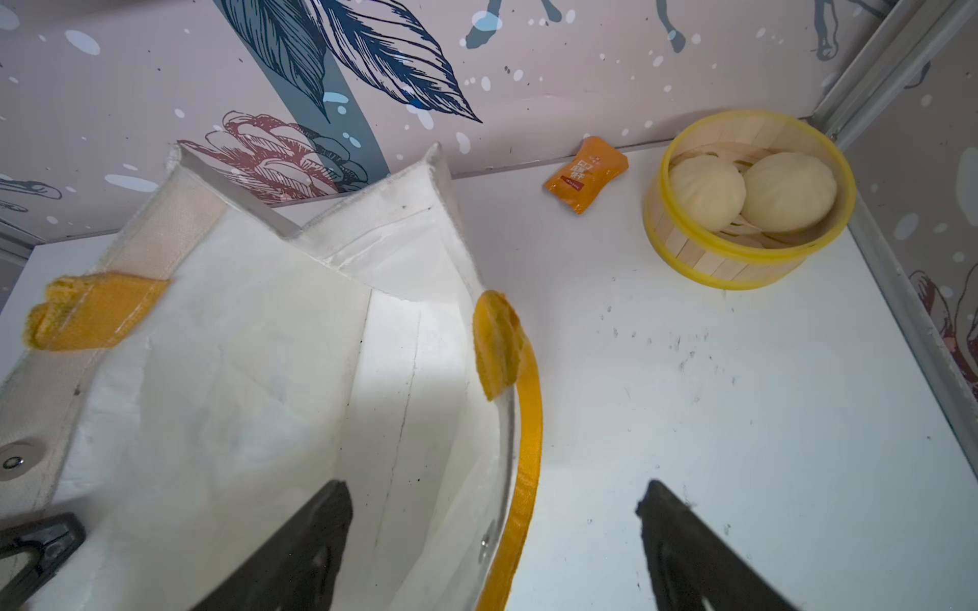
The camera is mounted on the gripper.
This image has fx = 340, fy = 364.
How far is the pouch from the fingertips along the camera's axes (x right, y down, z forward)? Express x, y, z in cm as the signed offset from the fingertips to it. [-18.5, 1.4, 15.6]
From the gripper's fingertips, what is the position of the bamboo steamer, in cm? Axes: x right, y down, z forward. [19.8, -9.6, 24.8]
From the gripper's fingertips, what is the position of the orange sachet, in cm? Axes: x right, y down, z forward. [11.6, -19.6, 32.4]
